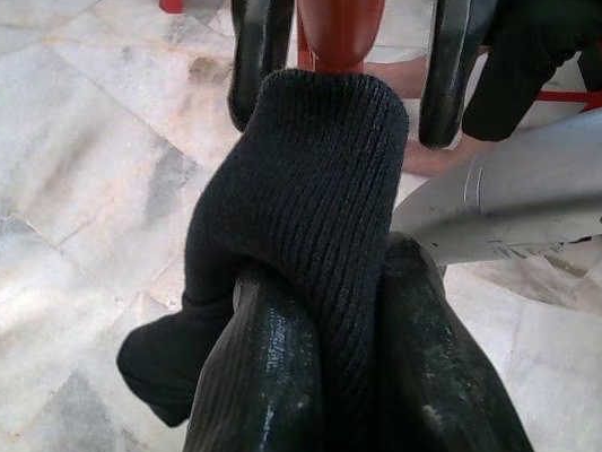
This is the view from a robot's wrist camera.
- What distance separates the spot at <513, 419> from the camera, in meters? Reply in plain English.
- The distance between the lens and the spot at <513, 419> is 0.057 meters.
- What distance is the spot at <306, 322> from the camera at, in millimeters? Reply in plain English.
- The distance between the lens and the spot at <306, 322> is 64 millimeters.
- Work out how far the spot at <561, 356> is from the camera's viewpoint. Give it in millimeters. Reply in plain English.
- Along the camera's viewing axis, the spot at <561, 356> is 1020 millimeters out.
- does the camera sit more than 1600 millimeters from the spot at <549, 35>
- nope
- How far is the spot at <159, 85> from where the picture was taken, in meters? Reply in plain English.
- Seen from the camera, the spot at <159, 85> lies at a depth of 1.059 meters.
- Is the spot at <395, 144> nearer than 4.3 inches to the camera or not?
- yep
